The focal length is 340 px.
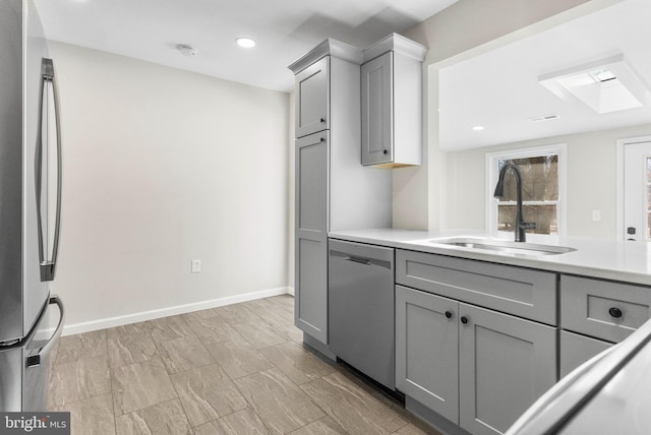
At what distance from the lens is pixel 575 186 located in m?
4.96

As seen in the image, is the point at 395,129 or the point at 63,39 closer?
the point at 395,129

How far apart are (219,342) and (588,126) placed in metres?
5.16

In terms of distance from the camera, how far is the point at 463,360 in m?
1.45

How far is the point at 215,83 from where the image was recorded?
3.45 m

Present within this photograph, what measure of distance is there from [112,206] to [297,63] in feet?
6.49

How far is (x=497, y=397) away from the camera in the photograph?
1.33m

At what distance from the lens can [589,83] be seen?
3.09m

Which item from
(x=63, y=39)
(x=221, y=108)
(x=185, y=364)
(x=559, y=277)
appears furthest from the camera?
(x=221, y=108)

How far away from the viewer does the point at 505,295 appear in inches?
52.2

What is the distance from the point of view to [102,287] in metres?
2.90

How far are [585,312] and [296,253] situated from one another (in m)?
1.89

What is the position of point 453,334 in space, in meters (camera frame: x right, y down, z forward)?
(0.56, 0.52, 1.50)

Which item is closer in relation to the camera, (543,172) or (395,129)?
(395,129)

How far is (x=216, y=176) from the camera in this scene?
3.46 m

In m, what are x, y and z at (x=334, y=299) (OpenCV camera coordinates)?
(0.06, 0.54, 2.25)

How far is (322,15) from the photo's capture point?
2395 millimetres

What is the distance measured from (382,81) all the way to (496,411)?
198cm

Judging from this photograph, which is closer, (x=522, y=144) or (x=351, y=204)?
(x=351, y=204)

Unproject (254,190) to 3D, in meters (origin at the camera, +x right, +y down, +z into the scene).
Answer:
(-0.77, -0.30, 3.72)

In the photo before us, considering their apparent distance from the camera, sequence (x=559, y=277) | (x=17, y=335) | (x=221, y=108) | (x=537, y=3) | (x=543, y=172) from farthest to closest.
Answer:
(x=543, y=172), (x=221, y=108), (x=537, y=3), (x=559, y=277), (x=17, y=335)

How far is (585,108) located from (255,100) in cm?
360

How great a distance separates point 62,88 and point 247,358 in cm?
256
